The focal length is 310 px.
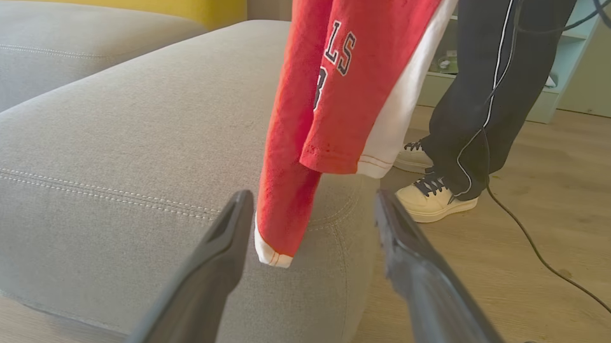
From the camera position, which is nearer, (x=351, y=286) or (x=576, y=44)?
(x=351, y=286)

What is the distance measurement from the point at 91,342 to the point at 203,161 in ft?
1.392

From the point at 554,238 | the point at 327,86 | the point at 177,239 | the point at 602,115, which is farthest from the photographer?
the point at 602,115

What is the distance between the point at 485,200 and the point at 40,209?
107.6cm

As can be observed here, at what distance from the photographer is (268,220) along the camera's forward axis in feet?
0.848

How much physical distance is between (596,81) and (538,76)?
4.325 feet

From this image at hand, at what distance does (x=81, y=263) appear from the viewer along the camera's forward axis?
37.1cm

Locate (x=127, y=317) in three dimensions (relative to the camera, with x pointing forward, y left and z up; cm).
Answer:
(40.7, 22.5, -18.5)

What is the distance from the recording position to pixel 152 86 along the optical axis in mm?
503

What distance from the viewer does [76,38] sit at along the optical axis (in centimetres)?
77.6

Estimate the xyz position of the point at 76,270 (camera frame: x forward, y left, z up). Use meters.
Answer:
(0.379, 0.270, -0.117)

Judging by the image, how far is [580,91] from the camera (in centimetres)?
157.3

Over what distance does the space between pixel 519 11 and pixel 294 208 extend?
0.708m

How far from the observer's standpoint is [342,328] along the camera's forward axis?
38.6 centimetres

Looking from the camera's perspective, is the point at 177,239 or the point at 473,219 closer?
the point at 177,239

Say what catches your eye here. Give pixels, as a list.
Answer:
- trailing cable (554, 273)

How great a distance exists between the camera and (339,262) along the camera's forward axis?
0.335 metres

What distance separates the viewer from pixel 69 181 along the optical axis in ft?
1.154
